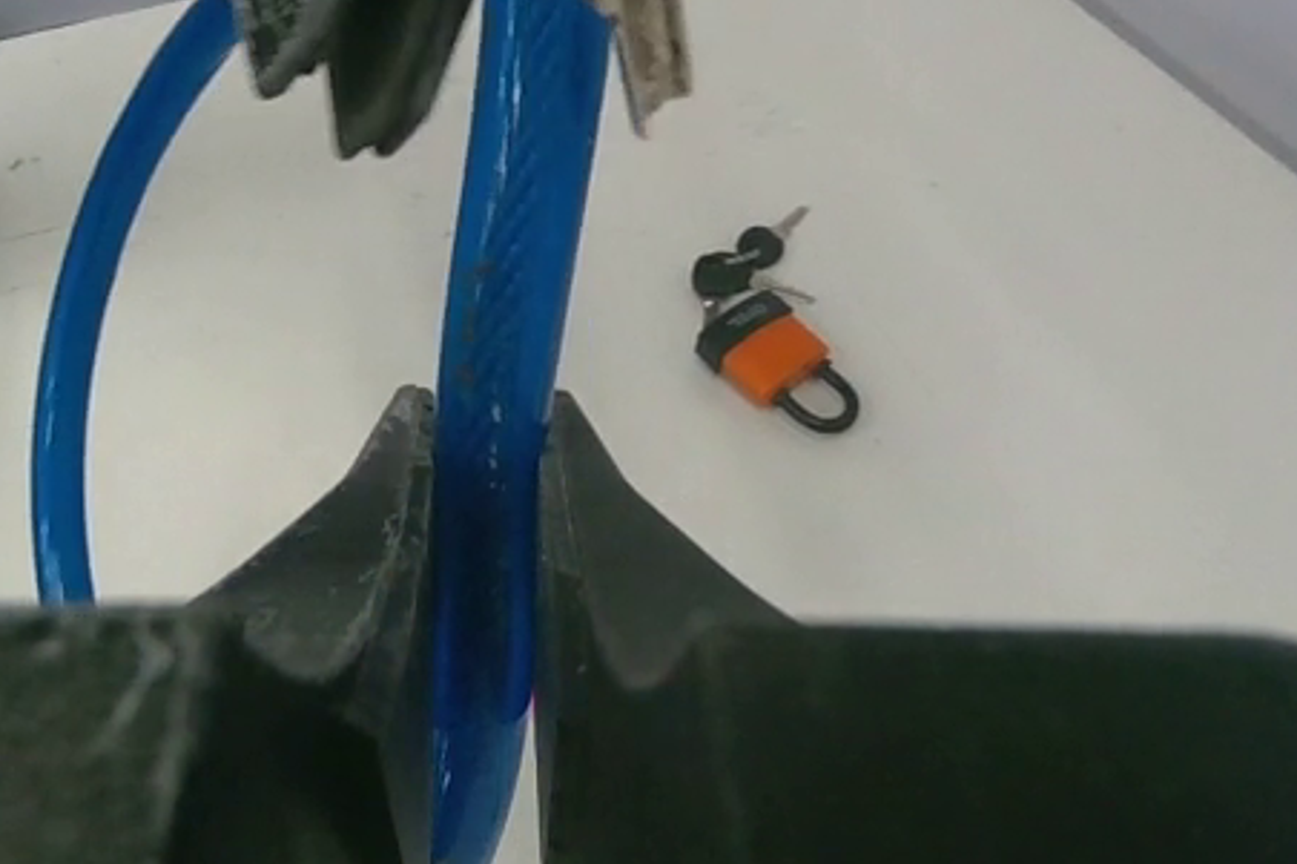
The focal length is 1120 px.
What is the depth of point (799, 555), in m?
0.444
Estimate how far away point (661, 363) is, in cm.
51.6
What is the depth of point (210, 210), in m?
0.608
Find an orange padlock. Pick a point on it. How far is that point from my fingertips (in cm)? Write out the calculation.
Where the fingertips would meet: at (489, 413), depth ~ 14.9 cm
Orange padlock: at (756, 343), depth ~ 49.3 cm
Ahead = object depth - fingertip depth = 49.3 - 14.9 = 34.4 cm
Right of the fingertips ~ 11.4 cm
Down from the fingertips ~ 1.0 cm
Distance = sqrt(ahead**2 + right**2 + down**2) = sqrt(34.4**2 + 11.4**2 + 1.0**2) = 36.3 cm
